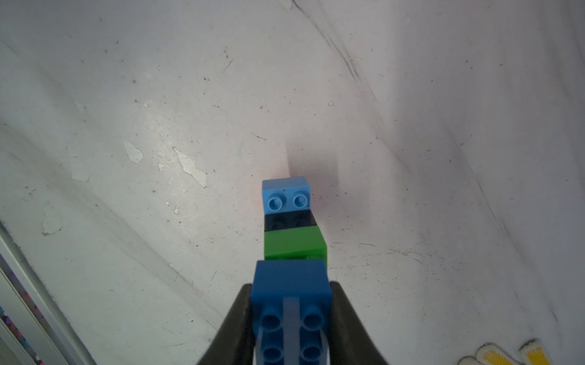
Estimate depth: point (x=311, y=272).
7.5 centimeters

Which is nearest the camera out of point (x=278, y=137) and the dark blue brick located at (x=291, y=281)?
the dark blue brick located at (x=291, y=281)

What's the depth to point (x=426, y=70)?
17.4 centimeters

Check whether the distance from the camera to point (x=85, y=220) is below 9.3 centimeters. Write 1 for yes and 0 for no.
0

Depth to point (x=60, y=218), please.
17.8 centimeters

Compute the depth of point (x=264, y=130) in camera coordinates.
17.4 centimeters

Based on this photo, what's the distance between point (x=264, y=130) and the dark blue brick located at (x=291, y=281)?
12.7 centimeters

